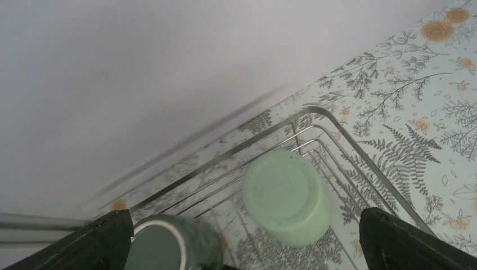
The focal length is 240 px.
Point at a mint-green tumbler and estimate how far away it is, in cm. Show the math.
Location: (287, 202)
Edges: (255, 219), (320, 179)
Size in the image = sqrt((320 - 255)^2 + (219 - 179)^2) = 76 px
Real size ≈ 5.6 cm
Depth = focal length * real size / size in the image = 240 * 5.6 / 76 = 17.7 cm
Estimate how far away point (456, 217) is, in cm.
27.2
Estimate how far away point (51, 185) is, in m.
0.299
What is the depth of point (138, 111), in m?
0.268
